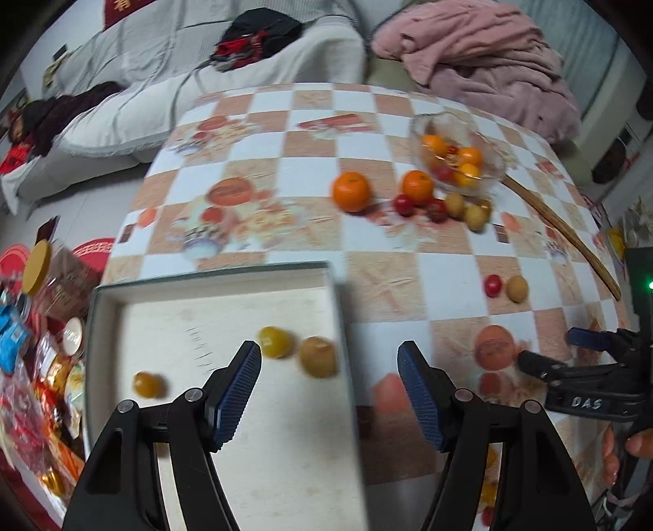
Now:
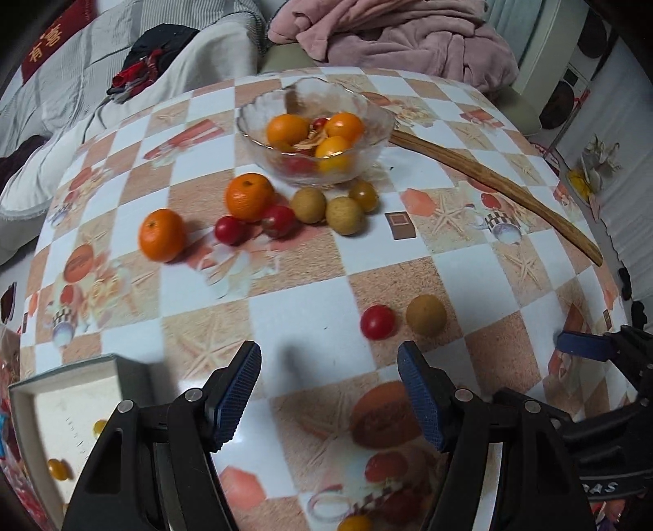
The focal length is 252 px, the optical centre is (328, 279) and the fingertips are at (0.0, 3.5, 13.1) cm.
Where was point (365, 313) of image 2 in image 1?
[486, 278]
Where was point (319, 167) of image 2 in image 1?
[460, 181]
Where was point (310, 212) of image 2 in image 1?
[456, 209]
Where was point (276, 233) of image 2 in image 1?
[437, 216]
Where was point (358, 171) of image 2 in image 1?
[480, 192]
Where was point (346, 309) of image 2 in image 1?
[473, 274]
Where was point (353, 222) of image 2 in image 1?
[482, 223]
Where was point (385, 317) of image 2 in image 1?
[498, 283]
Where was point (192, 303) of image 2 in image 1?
[372, 246]
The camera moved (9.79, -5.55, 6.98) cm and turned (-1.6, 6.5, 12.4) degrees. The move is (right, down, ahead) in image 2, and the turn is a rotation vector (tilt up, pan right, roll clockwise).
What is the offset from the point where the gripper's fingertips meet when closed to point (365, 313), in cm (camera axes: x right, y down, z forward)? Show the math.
Match in image 1: (486, 278)
Lens distortion: too large to triangulate
Depth ≈ 14.1 cm
Right of the camera = (x - centre x) · depth / focal length = (365 - 328) · 14.1 / 252 = 2.1 cm
Down from the camera = (y - centre y) · depth / focal length = (313 - 279) · 14.1 / 252 = 1.9 cm
Offset = (right, down, depth) - fingertips = (2.1, 1.9, 14.1) - (0.0, 3.5, 13.1) = (2.1, -1.6, 1.0) cm
If I closed now, would that point be between the fingertips? maybe
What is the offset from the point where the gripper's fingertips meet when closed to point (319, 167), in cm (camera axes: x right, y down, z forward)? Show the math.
Match in image 1: (460, 181)
Lens distortion: too large to triangulate
Depth ≈ 15.9 cm
Right of the camera ≈ -0.6 cm
Down from the camera ≈ -7.6 cm
Offset = (right, down, depth) - fingertips = (-0.6, -7.6, 15.9) - (0.0, 3.5, 13.1) = (-0.6, -11.1, 2.8) cm
If I closed now, would that point be between the fingertips? no
